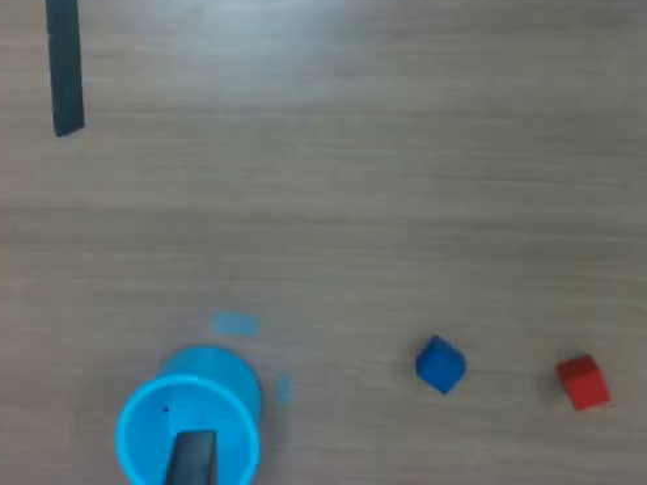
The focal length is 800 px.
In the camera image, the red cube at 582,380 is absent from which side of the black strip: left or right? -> left
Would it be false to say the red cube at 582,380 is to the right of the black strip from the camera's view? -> no
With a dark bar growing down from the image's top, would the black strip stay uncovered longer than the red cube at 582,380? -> no
